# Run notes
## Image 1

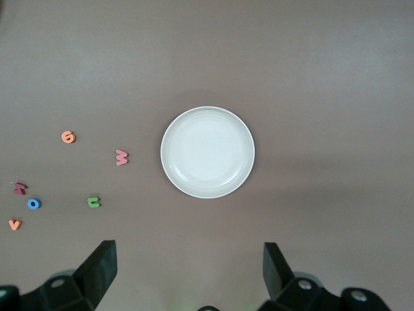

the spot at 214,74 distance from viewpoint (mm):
520
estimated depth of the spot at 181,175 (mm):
557
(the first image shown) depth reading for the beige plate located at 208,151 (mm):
550
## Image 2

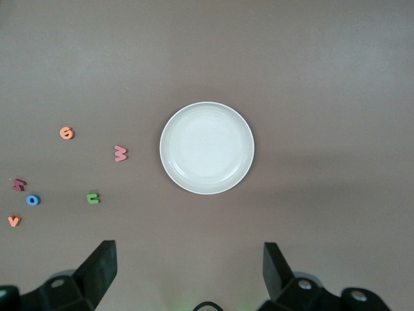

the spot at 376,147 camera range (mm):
552
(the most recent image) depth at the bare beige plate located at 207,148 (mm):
547
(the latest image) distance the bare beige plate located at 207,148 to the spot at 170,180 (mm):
112
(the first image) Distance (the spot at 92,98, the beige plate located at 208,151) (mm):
270
